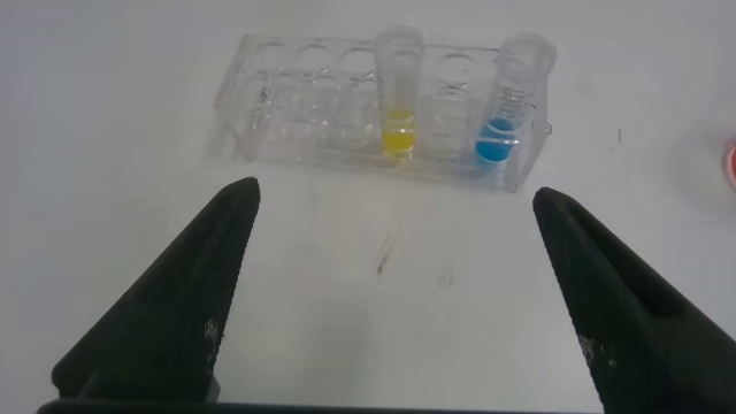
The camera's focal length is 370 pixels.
Euclidean distance the spot at pixel (250, 161) to the spot at pixel (664, 148) (centimetres): 35.4
Euclidean distance the spot at pixel (30, 179) to the spot at pixel (285, 355) (centimetres): 30.4
Euclidean distance the spot at pixel (399, 244) to the spot at pixel (315, 234) (centimetres): 6.8
more distant: the spot at pixel (30, 179) or the spot at pixel (399, 244): spot at pixel (30, 179)
depth at the spot at pixel (250, 161) (centimetres): 33.7
